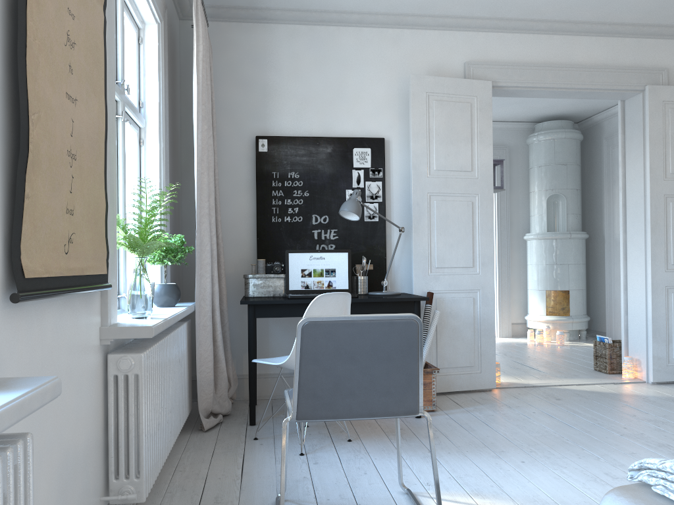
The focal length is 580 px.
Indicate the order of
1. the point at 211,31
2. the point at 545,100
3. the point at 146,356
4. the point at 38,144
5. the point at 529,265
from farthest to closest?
the point at 529,265 → the point at 545,100 → the point at 211,31 → the point at 146,356 → the point at 38,144

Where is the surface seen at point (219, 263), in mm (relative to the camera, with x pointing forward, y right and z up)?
(3906, -786, -1)

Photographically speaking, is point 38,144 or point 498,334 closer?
point 38,144

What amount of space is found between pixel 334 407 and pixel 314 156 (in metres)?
2.62

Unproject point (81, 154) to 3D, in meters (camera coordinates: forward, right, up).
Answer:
(1.76, -0.77, 0.33)

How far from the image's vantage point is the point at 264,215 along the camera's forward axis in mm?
4215

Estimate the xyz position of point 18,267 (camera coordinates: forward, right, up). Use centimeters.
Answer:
(134, -73, -1)

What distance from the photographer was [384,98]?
4.39m

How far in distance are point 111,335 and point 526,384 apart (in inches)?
137

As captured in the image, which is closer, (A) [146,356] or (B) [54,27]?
(B) [54,27]

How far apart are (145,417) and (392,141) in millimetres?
2915

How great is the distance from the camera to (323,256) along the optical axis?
394 cm

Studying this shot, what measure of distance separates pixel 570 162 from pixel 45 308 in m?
6.84

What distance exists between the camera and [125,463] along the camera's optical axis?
6.97 ft

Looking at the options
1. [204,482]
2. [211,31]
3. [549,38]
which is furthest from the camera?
[549,38]

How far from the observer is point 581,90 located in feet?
15.1

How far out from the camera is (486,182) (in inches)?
173

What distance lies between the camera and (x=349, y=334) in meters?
1.93

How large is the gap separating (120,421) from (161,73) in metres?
2.08

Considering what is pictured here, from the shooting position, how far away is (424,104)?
14.0ft

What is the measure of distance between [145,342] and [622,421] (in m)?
2.83

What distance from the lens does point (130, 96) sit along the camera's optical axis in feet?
10.4

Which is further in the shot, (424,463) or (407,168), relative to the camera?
(407,168)
